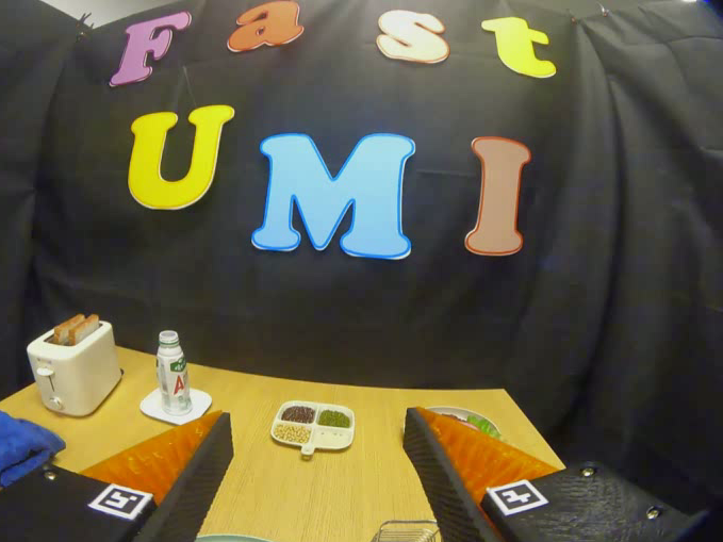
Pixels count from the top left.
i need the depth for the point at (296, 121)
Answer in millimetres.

It's roughly 687 mm from the lens.

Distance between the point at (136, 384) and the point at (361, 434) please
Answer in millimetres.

Approximately 518 mm.

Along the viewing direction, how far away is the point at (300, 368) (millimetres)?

Close to 792 mm.

